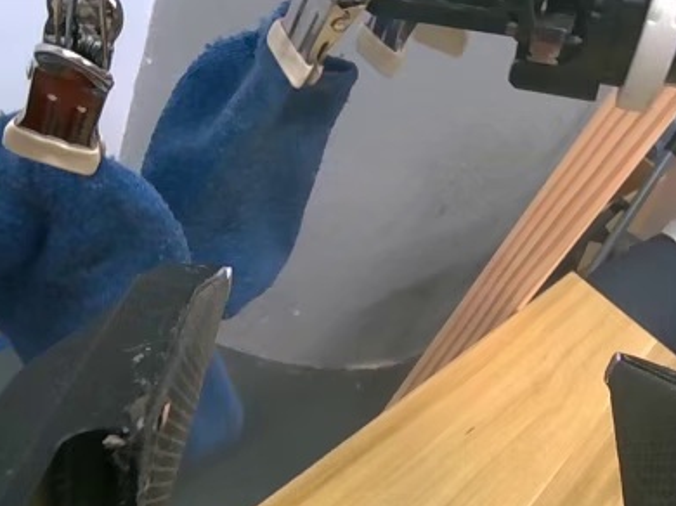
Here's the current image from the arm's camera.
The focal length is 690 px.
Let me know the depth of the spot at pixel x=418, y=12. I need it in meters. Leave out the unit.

0.224

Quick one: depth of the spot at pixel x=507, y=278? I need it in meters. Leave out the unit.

0.668

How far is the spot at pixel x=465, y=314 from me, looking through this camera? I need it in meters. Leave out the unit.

0.737

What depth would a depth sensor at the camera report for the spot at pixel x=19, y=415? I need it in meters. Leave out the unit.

0.065

